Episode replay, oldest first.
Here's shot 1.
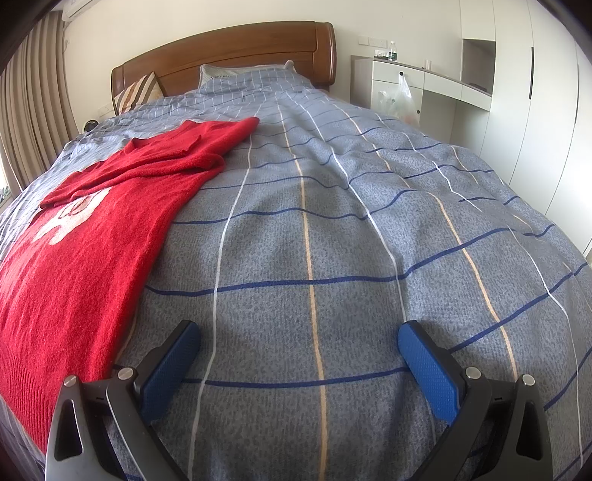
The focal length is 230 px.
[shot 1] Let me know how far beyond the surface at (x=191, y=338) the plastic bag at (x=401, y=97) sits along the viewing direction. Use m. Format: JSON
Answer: {"answer_m": 1.092}
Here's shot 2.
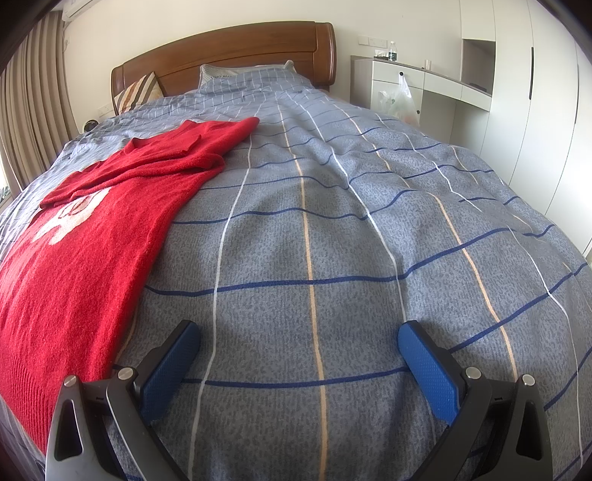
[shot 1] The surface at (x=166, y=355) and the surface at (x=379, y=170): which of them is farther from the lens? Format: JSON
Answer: {"answer": "surface at (x=379, y=170)"}
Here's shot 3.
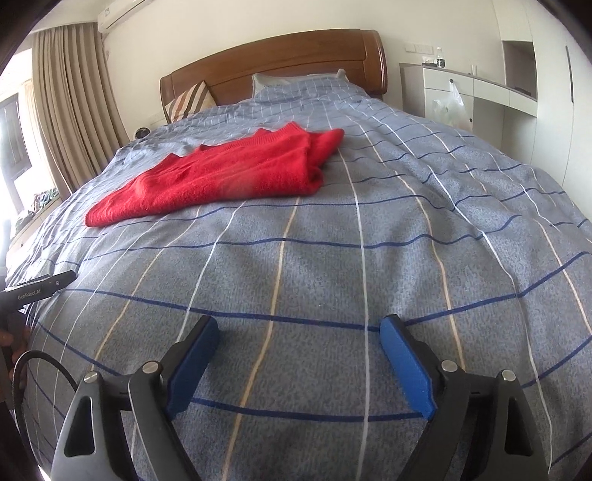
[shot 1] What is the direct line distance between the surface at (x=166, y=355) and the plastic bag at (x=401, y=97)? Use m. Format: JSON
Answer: {"answer_m": 1.628}
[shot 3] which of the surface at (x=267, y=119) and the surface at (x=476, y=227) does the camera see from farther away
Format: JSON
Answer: {"answer": "surface at (x=267, y=119)"}
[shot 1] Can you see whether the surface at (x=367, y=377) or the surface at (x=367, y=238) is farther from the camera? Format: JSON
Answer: {"answer": "surface at (x=367, y=238)"}
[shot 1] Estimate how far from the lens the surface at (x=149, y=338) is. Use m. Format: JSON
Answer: {"answer_m": 0.088}
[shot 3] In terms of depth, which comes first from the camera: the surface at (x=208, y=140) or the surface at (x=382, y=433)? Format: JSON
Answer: {"answer": "surface at (x=382, y=433)"}
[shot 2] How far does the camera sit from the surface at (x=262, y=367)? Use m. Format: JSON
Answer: {"answer_m": 0.081}
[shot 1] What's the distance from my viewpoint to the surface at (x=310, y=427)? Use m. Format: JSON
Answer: {"answer_m": 0.063}
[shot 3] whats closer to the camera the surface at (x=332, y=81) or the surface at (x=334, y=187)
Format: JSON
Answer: {"answer": "surface at (x=334, y=187)"}
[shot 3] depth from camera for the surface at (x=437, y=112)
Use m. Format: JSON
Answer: {"answer_m": 1.061}
